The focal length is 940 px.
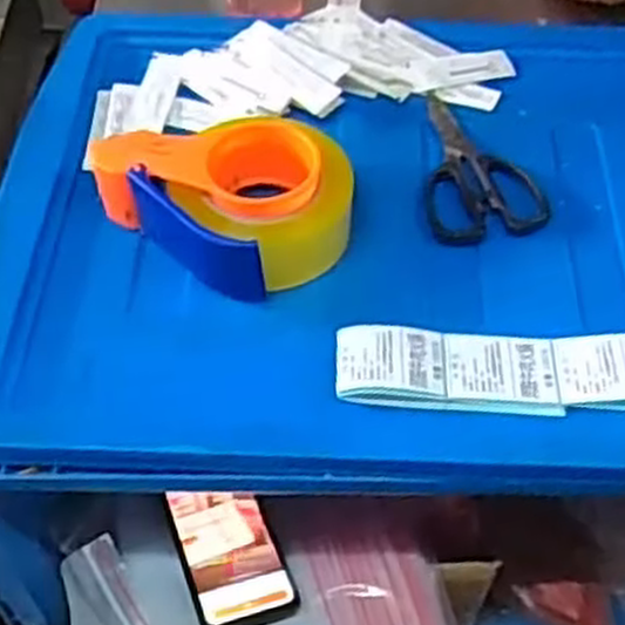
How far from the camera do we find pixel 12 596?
0.696m

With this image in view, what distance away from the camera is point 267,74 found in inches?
30.32

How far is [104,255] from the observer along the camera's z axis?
66.9 centimetres

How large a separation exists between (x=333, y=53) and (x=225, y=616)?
0.457m

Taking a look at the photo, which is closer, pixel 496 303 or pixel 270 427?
pixel 270 427

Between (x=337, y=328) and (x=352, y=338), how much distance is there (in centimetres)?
2.1

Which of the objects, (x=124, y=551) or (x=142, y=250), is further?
(x=124, y=551)

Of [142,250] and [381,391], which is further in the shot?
[142,250]

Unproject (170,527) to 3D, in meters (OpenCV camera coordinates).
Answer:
(-0.115, 0.174, 0.760)

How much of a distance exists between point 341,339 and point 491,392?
102mm

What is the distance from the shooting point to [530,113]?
78.7 cm

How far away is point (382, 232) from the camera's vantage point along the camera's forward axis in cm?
68.8

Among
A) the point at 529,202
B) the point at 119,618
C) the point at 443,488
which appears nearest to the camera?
the point at 443,488

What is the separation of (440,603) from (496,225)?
29.9 cm

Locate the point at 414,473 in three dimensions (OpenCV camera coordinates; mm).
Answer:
(61, 96, 556)

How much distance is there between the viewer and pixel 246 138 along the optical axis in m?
0.677

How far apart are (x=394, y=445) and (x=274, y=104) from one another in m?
0.329

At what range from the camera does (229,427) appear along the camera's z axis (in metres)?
0.580

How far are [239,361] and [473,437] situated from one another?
15.8 cm

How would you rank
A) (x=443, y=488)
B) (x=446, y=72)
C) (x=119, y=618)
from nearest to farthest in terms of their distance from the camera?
1. (x=443, y=488)
2. (x=119, y=618)
3. (x=446, y=72)

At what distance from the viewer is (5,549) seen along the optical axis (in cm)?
66.8

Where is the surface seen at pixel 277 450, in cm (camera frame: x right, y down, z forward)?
(-2.1, 8.4, 56.8)

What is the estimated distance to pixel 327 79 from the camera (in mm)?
762
